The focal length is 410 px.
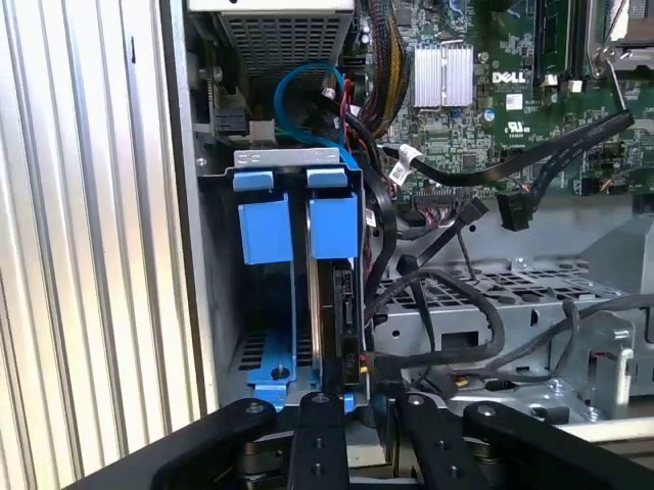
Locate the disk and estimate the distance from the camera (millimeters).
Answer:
[332,231], 176 millimeters

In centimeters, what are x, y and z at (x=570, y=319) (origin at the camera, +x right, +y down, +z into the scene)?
(13.9, 4.0, 23.0)

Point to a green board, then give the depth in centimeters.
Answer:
(511, 91), 30.7 centimeters

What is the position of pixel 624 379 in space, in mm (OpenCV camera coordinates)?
(146, 64, 196)

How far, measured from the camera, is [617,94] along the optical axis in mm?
301

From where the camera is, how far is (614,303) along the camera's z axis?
219mm

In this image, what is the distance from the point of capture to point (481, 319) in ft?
0.82

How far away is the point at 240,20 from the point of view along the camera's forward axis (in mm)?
158

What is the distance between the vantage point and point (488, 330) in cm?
25.2

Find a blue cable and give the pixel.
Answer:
[279,100]

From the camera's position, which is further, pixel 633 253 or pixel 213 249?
pixel 633 253

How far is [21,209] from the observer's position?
1.000ft

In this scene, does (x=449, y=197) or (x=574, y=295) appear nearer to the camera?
(x=574, y=295)

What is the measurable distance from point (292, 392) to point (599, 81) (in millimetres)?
325

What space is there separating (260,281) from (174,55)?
19.7 centimetres

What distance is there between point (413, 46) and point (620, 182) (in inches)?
8.01

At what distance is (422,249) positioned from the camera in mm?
324

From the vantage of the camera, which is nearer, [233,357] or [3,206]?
[233,357]

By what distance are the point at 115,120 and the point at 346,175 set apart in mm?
221

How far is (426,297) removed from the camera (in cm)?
27.1

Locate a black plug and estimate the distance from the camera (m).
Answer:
(387, 374), 0.143 m
